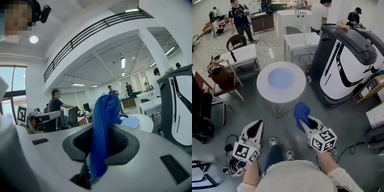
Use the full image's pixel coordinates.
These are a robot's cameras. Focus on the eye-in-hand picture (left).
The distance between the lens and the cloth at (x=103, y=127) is 0.08m.
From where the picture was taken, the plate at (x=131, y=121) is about 0.54m away.
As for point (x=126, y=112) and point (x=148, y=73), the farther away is point (x=148, y=73).
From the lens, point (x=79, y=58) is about 1.54m away.
